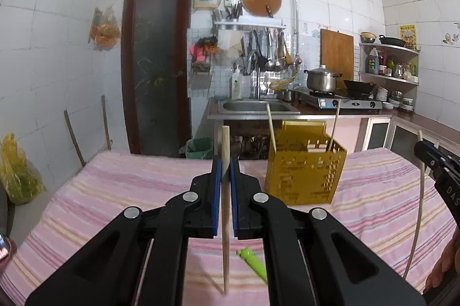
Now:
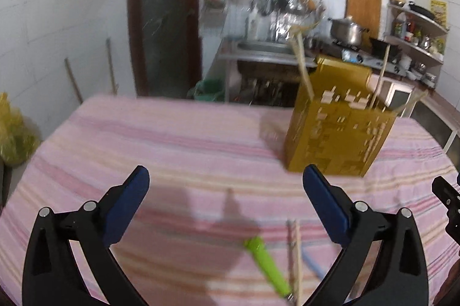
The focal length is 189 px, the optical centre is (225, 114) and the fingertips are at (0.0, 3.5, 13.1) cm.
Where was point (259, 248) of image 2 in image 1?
[250, 256]
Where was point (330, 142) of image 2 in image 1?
[295, 181]
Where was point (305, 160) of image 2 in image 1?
[278, 195]
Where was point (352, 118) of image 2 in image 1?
[308, 160]
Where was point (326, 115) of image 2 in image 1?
[289, 161]
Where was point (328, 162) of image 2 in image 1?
[298, 195]
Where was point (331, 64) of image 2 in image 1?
[292, 124]
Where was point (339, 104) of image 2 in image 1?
[300, 152]
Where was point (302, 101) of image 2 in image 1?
[272, 153]
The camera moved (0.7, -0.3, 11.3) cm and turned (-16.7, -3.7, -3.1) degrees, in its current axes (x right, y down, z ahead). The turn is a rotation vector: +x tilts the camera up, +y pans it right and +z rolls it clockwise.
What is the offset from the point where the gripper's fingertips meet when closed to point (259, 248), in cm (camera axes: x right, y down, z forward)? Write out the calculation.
Same point in image 1: (250, 256)
Lens distortion: too large to triangulate
Depth by eye ≈ 16.4 cm
Right of the camera ≈ 3.8 cm
Down from the camera ≈ 14.6 cm
From the fingertips = (right, down, depth) - fingertips = (3.8, 14.6, 16.4) - (0.0, 3.5, 13.1) = (3.8, 11.1, 3.3) cm
Between the fingers? no
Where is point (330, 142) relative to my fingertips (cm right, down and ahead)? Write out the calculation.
Same point in image 1: (295, 181)
Lens distortion: too large to triangulate
Depth by eye ≈ 23.3 cm
Right of the camera ≈ 14.9 cm
Down from the camera ≈ 3.9 cm
From the fingertips = (right, down, depth) - fingertips = (14.9, 3.9, 23.3) - (0.0, 3.5, 13.1) = (14.9, 0.4, 10.2) cm
Between the fingers? no
